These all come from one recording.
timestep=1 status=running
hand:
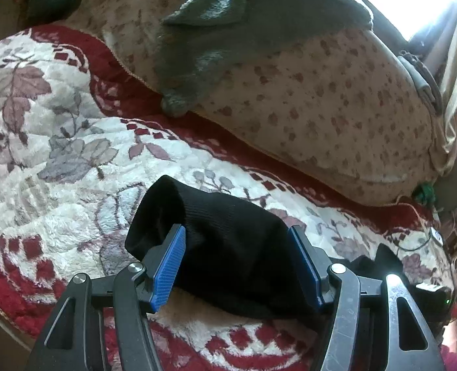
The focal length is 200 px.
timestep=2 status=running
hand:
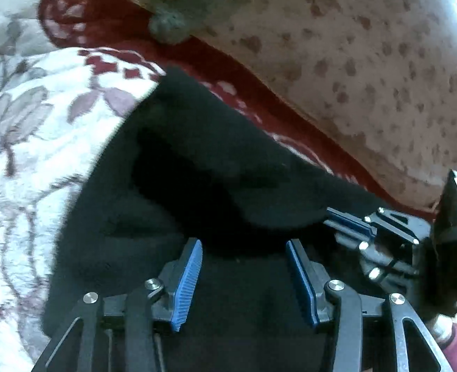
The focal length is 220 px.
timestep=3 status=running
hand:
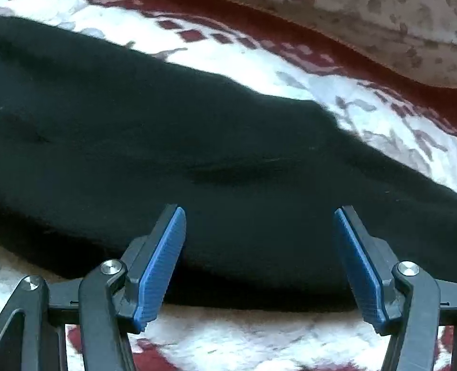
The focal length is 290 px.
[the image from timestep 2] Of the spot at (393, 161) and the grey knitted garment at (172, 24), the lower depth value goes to the grey knitted garment at (172, 24).
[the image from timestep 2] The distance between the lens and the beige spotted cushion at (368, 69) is 287 millimetres.
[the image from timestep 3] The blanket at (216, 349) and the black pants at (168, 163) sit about 103 millimetres from each other.
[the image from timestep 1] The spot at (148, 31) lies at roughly 366 millimetres from the camera.
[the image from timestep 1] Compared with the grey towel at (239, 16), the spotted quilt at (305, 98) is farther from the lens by 126 millimetres.
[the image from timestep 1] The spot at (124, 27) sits 353 millimetres from the camera.
